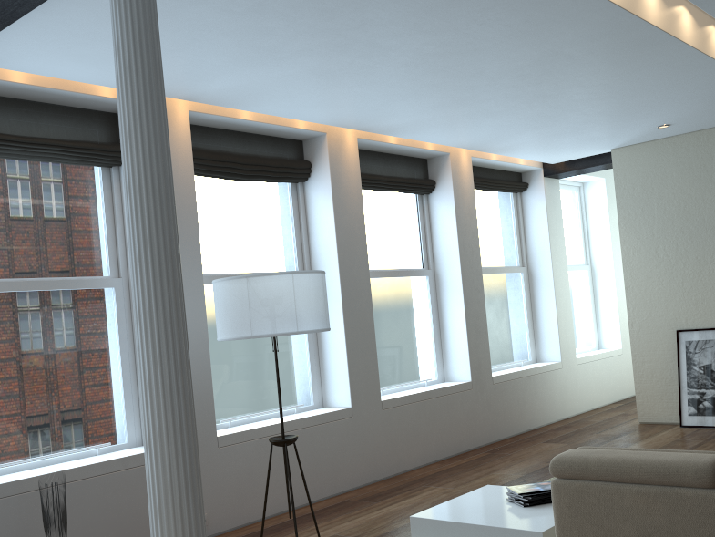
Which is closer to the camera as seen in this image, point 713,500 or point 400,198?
point 713,500

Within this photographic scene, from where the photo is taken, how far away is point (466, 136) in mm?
7535

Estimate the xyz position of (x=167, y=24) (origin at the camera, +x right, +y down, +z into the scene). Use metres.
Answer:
(-0.97, -1.24, 4.15)

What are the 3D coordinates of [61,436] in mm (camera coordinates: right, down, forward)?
(-1902, 1077, 5128)

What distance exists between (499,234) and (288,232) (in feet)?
11.4

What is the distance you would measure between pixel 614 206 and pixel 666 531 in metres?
8.38

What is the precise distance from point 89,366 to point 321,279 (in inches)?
68.4

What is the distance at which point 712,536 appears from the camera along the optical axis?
328 centimetres

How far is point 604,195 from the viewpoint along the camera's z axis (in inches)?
438

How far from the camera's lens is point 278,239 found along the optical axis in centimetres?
683

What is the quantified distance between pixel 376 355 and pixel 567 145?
125 inches

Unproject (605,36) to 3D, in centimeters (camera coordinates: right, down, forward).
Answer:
(151, -142, 501)

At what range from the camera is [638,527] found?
3.48 meters

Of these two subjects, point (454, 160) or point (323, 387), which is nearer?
point (323, 387)

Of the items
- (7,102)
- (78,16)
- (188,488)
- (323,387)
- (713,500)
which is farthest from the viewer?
(323,387)

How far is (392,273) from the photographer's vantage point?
7.88 meters

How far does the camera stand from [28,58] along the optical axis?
175 inches

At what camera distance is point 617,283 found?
11082mm

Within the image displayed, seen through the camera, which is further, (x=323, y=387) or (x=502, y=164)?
(x=502, y=164)

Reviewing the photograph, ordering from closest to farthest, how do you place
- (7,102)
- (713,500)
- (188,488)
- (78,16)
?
(188,488) → (713,500) → (78,16) → (7,102)

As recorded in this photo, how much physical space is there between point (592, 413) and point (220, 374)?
542 centimetres

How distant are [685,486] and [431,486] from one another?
335 centimetres

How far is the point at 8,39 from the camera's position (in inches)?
163
